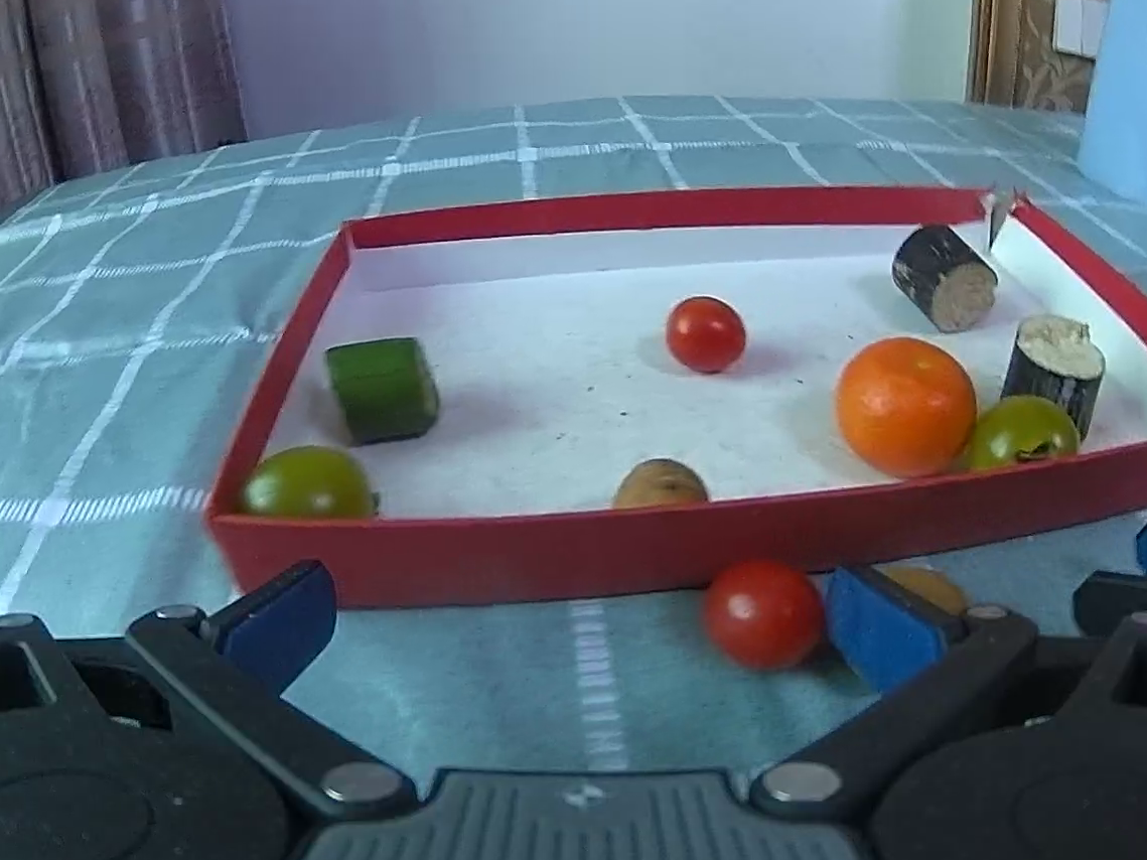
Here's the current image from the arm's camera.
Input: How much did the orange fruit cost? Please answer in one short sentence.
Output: The photo doesn't show what it cost, so I can't tell.
Input: For this photo, is the loose red tomato at (763, 614) or the brown fruit at (661, 483) closer to the camera? Format: JSON
Output: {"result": "loose red tomato"}
Input: open gripper how much for the small red tomato at (706, 332)? (in inches) A rough figure will do. Format: JSON
Output: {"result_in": 1}
Input: Give me the range from the camera to the small red tomato at (706, 332). (in inches) A rough figure will do. Format: JSON
Output: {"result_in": 10}
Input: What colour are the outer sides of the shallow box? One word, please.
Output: Red
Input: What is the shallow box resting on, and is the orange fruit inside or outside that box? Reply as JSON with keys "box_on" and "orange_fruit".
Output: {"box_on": "checked tablecloth", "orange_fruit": "inside"}
Input: For this photo, is the green chunk at (384, 388) or the red tray at (706, 554) closer to the camera? Format: JSON
Output: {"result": "red tray"}
